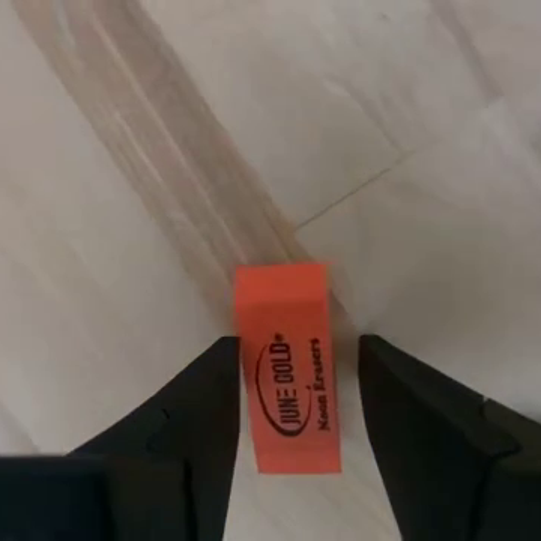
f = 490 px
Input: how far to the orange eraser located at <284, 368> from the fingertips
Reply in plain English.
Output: The straight-line distance between the gripper tips and the orange eraser located at <284, 368> is 0.018 m.
